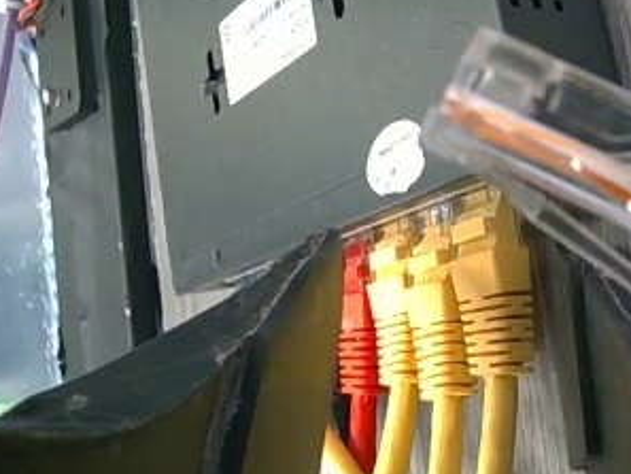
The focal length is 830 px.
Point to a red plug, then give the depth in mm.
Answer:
[357,336], 176 mm

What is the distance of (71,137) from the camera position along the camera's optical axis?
1.417 ft

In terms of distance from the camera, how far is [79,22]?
396mm

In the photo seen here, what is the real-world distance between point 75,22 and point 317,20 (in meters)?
0.25

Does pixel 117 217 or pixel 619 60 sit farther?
pixel 117 217

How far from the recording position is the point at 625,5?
13.2cm

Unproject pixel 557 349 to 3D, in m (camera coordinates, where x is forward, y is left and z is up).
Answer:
(0.152, -0.045, -0.021)

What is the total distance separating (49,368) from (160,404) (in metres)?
0.44

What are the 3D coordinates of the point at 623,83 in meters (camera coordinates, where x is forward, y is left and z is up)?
(0.135, -0.052, 0.026)

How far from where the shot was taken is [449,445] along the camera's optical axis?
0.15 meters

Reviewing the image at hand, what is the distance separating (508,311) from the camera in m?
0.14

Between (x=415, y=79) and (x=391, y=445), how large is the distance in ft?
0.23

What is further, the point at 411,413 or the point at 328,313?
the point at 411,413

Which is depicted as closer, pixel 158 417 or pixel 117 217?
pixel 158 417

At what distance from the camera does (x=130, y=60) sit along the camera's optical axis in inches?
15.33

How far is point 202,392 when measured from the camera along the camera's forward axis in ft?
0.27

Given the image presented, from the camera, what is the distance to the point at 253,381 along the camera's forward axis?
0.10m

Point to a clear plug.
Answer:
(612, 147)

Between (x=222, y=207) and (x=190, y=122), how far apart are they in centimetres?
3.0
